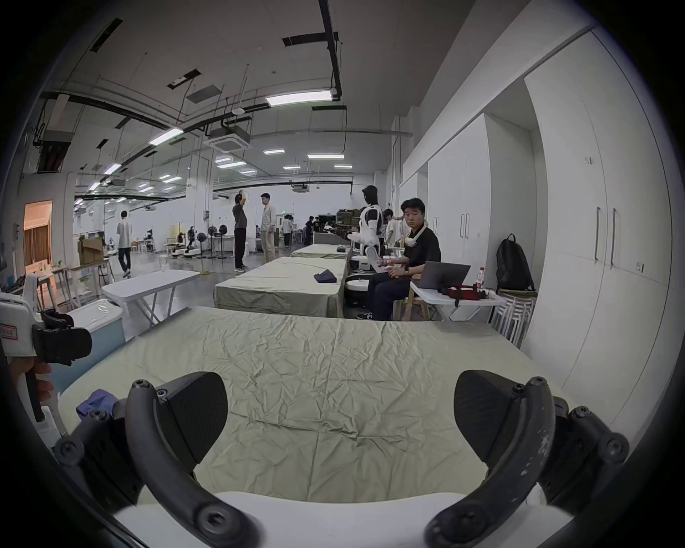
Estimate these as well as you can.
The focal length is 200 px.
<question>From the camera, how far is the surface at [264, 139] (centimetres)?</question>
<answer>Somewhere near 572.1 cm.</answer>
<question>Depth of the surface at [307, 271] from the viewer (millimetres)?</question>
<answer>That's 2343 mm.</answer>
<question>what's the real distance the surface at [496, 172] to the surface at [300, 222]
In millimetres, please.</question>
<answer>My estimate is 6811 mm.</answer>
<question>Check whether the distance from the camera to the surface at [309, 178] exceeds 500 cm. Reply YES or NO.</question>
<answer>YES</answer>
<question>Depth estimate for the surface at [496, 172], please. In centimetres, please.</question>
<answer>Depth: 135.4 cm.</answer>
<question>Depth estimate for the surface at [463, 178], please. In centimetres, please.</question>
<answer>Roughly 187.8 cm from the viewpoint.</answer>
